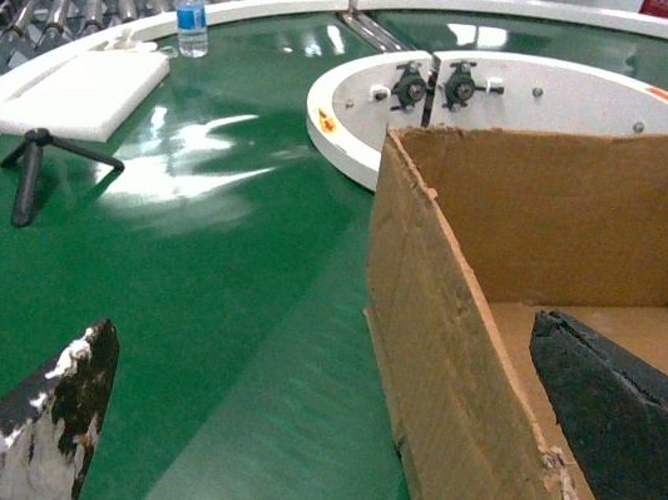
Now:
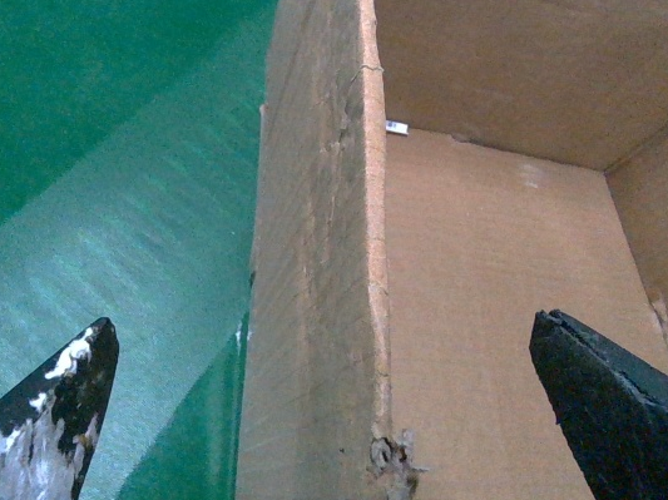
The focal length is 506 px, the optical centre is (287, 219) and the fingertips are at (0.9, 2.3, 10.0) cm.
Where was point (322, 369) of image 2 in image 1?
[496, 449]
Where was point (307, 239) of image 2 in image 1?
[454, 383]
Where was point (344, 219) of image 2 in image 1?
[479, 356]
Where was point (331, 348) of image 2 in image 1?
[498, 431]
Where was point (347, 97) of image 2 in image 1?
[456, 289]
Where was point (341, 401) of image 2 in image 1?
[516, 453]
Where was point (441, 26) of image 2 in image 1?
[487, 227]
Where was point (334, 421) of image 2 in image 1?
[516, 468]
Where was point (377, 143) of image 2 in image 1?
[486, 310]
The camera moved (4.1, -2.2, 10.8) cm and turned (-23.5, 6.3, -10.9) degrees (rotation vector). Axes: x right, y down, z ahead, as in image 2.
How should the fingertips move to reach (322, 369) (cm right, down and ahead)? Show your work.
In image 1: (496, 449)
Lens distortion: small
With the camera's turn undone = (496, 449) rotated by (23.5, -6.3, 10.9) degrees = (394, 250)
Disparity in y = 250 − 369 = -119 px
Pixels from centre = 250 − 219 = 31 px
Depth = (focal length × move down − pixels from centre × move ahead) / disparity = (506 × (-2.2) − 31 × 10.8) / (-119) = (-1113.2 − 334.8) / (-119) = -1448 / (-119) = 12.2 cm
Right of the camera = (x − centre x) × depth / focal length = (322 − 287) × 12.2 / 506 = 0.8 cm
Down from the camera = (y − centre y) × depth / focal length = (369 − 219) × 12.2 / 506 = 3.6 cm
From the fingertips = (right, down, depth) − fingertips = (0.8, 3.6, 12.2) − (0.9, 2.3, 10.0) = (-0.1, 1.3, 2.2) cm
If I closed now, would that point be between the fingertips? no
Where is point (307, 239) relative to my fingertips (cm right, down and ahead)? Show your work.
In image 1: (454, 383)
Lens distortion: small
With the camera's turn undone = (454, 383) rotated by (23.5, -6.3, 10.9) degrees = (375, 191)
Disparity in x = 375 − 307 = 68 px
Pixels from centre = 375 − 287 = 88 px
Depth = (focal length × move right − pixels from centre × move ahead) / disparity = (506 × 4.1 − 88 × 10.8) / 68 = (2074.6 − 950.4) / 68 = 1124.2 / 68 = 16.5 cm
Right of the camera = (x − centre x) × depth / focal length = (307 − 287) × 16.5 / 506 = 0.7 cm
Down from the camera = (y − centre y) × depth / focal length = (239 − 219) × 16.5 / 506 = 0.7 cm
From the fingertips = (right, down, depth) − fingertips = (0.7, 0.7, 16.5) − (0.9, 2.3, 10.0) = (-0.2, -1.6, 6.5) cm
If I closed now, would that point be between the fingertips? no
